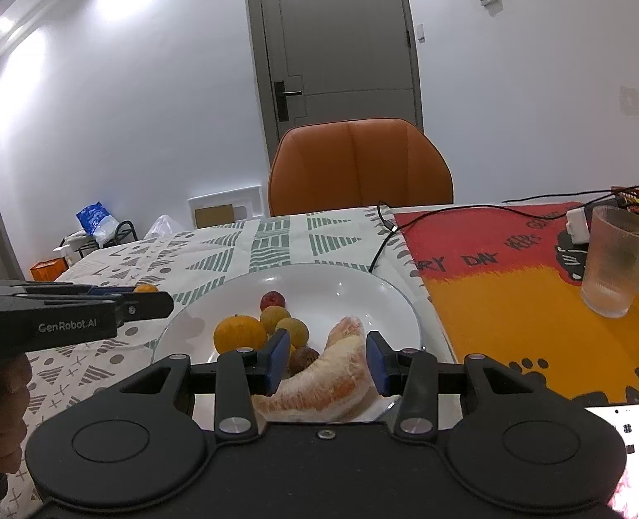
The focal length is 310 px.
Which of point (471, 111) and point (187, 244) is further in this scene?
point (471, 111)

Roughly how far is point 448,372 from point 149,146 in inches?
77.28

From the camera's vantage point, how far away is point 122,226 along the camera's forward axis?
1687 millimetres

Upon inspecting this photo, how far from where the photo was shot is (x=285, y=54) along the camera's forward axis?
1381mm

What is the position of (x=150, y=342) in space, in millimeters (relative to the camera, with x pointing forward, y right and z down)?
(274, -173, 84)

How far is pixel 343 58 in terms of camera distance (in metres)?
1.40

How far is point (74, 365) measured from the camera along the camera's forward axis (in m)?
0.25

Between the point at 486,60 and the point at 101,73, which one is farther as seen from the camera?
the point at 101,73

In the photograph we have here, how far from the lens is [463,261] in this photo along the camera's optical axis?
0.35 meters

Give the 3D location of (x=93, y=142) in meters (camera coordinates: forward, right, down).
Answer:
(1.512, -1.485, -0.771)

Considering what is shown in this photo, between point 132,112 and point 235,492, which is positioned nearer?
point 235,492

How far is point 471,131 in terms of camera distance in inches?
41.42

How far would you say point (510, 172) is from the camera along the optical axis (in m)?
0.85

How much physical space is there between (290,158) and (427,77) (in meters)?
1.12

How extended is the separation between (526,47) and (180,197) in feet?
6.04

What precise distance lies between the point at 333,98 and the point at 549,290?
5.023 feet

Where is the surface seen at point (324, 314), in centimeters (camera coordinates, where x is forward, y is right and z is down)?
(27.6, 0.5, 5.0)

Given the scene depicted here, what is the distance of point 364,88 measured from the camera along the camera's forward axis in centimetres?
147.4

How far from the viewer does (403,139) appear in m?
0.76

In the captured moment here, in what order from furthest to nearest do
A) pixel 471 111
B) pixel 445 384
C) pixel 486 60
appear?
pixel 471 111 > pixel 486 60 > pixel 445 384

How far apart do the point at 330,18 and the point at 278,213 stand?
1.33 meters

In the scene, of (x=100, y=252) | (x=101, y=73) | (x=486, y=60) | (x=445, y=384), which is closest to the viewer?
(x=445, y=384)

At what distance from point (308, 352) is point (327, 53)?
1.65 metres
